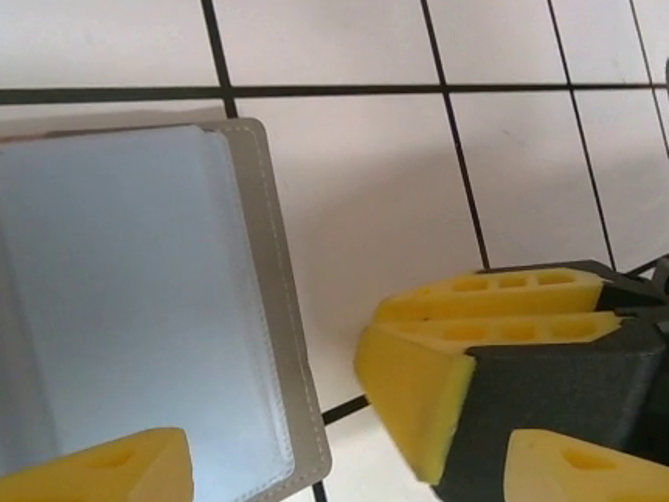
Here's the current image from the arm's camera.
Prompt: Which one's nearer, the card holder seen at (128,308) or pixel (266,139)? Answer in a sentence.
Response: Of the card holder seen at (128,308) and pixel (266,139), the shallower in depth is the card holder seen at (128,308).

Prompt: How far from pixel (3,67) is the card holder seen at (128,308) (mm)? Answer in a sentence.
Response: Between the card holder seen at (128,308) and pixel (3,67), the distance is 63 mm.

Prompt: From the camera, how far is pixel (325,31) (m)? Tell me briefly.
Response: The camera sees pixel (325,31) at a depth of 0.204 m.

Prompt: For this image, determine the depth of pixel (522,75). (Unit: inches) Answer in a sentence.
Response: From where the picture was taken, pixel (522,75) is about 10.9 in away.

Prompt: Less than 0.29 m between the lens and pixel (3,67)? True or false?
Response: True.

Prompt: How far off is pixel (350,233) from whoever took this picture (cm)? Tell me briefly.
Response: Along the camera's viewing axis, pixel (350,233) is 19.9 cm out.

